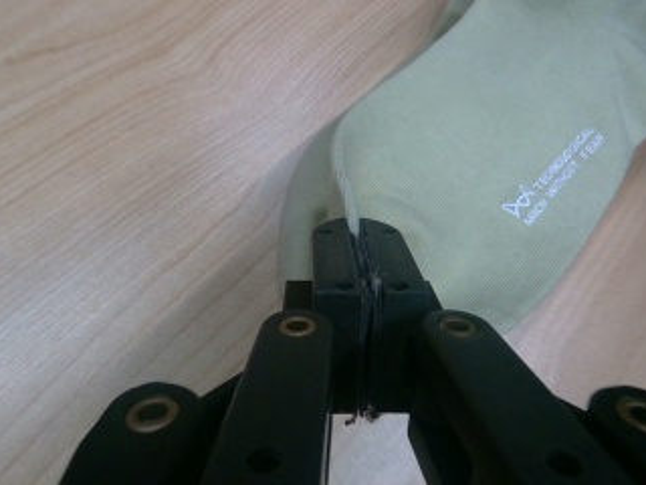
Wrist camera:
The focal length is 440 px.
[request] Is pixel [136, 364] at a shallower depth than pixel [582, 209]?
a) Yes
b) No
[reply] a) Yes
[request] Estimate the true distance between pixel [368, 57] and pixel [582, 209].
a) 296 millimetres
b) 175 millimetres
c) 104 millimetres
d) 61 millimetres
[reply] c) 104 millimetres
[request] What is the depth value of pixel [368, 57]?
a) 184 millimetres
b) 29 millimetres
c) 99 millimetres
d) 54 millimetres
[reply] a) 184 millimetres
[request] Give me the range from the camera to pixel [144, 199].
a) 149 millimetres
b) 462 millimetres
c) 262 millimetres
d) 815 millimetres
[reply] a) 149 millimetres
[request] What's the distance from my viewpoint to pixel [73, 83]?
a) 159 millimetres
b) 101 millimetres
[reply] a) 159 millimetres
